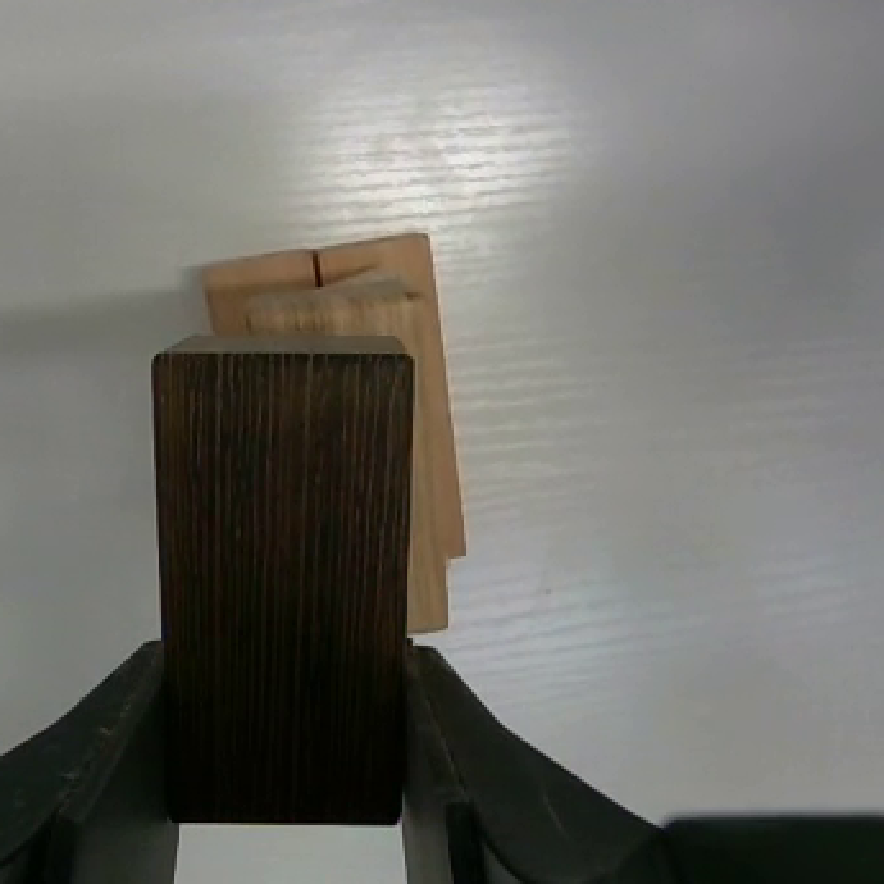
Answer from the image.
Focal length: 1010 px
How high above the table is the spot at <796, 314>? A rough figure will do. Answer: about 0cm
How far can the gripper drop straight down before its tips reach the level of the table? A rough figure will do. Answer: about 10cm
